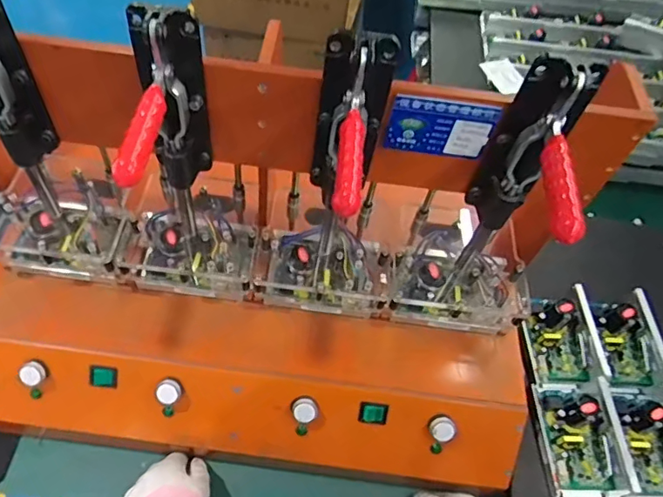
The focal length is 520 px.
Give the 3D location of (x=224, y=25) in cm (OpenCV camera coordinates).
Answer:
(-37.4, -77.2, 178.3)

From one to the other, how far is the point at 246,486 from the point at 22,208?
0.431 meters

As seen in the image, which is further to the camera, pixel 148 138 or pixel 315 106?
pixel 315 106

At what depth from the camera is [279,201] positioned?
2.129ft

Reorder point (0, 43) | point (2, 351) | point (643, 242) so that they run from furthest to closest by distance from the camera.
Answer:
point (643, 242)
point (2, 351)
point (0, 43)

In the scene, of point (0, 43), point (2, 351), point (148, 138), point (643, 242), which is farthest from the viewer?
point (643, 242)

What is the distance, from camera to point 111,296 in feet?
1.993

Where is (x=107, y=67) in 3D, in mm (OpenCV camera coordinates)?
(-193, -156, 437)

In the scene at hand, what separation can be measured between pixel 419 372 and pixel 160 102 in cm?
42.3

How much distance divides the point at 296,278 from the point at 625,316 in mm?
419

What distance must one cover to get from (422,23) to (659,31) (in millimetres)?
456

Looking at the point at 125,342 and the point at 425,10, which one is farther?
the point at 425,10

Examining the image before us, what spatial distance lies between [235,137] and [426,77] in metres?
0.652

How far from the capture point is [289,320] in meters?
0.618

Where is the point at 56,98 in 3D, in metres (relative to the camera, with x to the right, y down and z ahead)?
(-0.254, -0.138, 0.464)

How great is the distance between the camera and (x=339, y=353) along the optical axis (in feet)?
1.977

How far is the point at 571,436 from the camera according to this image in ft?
2.040

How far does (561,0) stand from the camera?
1092mm

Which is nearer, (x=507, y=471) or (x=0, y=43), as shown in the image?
(x=0, y=43)

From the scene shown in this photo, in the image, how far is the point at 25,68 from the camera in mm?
433

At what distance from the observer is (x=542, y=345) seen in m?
0.686

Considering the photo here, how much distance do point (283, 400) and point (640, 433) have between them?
0.410 meters

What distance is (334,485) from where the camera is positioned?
65.1 cm
